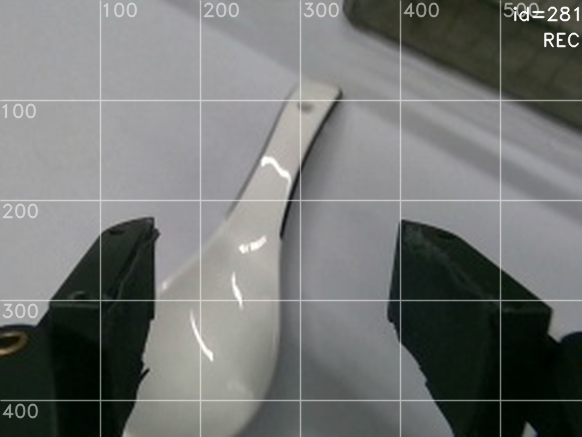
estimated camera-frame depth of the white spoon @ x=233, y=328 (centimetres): 13.2
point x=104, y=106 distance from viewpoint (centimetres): 18.6
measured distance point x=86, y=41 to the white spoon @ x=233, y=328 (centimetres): 15.0
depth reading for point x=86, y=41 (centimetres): 20.4
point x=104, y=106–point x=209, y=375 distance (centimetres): 11.8
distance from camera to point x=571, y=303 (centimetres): 14.5
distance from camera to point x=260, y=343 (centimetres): 12.9
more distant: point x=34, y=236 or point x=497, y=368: point x=34, y=236
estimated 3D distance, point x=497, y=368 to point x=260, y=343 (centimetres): 6.9
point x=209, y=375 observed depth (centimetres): 12.4
